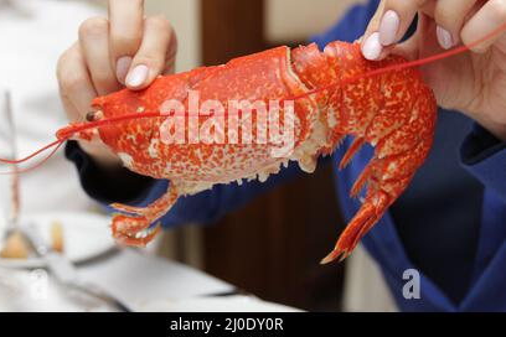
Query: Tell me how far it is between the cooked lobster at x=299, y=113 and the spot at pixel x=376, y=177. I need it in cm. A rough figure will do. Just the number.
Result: 6
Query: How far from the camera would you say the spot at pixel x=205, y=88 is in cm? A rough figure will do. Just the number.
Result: 45
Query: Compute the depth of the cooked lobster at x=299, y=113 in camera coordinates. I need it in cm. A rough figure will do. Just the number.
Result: 44
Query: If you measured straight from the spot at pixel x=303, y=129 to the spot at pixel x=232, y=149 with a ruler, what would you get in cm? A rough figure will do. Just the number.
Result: 4
